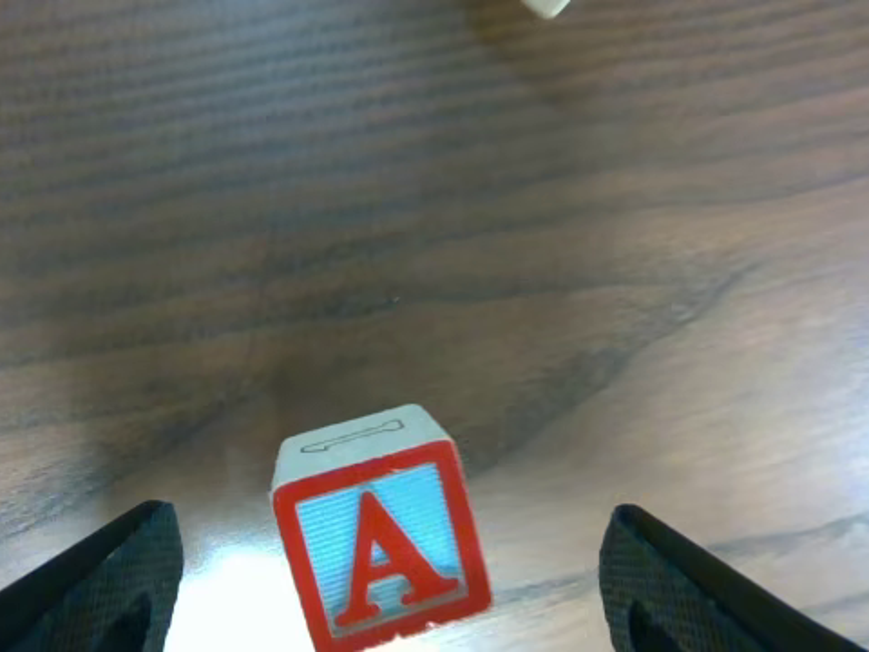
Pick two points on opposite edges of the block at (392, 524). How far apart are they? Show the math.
Actual size ≈ 2.8 cm
Edge pixels: (286, 554), (467, 504)
Size in the image = sqrt((467 - 286)^2 + (554 - 504)^2) = 188 px
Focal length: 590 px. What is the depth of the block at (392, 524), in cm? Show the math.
Distance = focal length * actual size / size in the image = 590 * 2.8 / 188 = 8.8 cm
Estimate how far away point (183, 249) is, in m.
0.115
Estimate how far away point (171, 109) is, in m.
0.113
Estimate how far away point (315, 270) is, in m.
0.118
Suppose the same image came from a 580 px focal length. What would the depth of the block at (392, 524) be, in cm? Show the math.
Distance = focal length * actual size / size in the image = 580 * 2.8 / 188 = 8.6 cm
